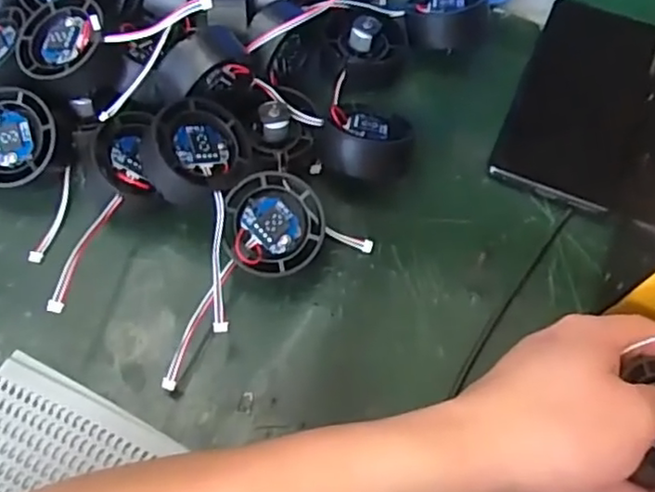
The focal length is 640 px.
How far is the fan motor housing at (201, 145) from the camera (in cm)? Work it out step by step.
Edges: (139, 152), (251, 152)
Actual size ≈ 5.8 cm
Size in pixels = 251 - 139 = 112 px
Distance from the camera = focal length * actual size / size in pixels = 640 * 5.8 / 112 = 33.1 cm
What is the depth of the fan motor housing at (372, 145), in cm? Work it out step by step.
Edges: (319, 144), (414, 144)
Actual size ≈ 5.5 cm
Size in pixels = 414 - 319 = 95 px
Distance from the camera = focal length * actual size / size in pixels = 640 * 5.5 / 95 = 37.1 cm
